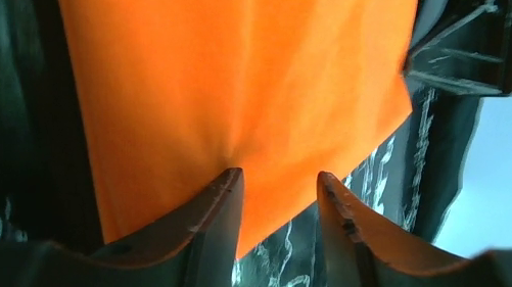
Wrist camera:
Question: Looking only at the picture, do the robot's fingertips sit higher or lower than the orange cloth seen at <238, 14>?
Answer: lower

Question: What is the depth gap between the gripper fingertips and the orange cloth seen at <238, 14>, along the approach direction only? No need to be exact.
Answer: 0.03 m

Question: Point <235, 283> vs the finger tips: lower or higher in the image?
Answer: lower

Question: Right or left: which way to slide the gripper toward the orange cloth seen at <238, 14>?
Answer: left

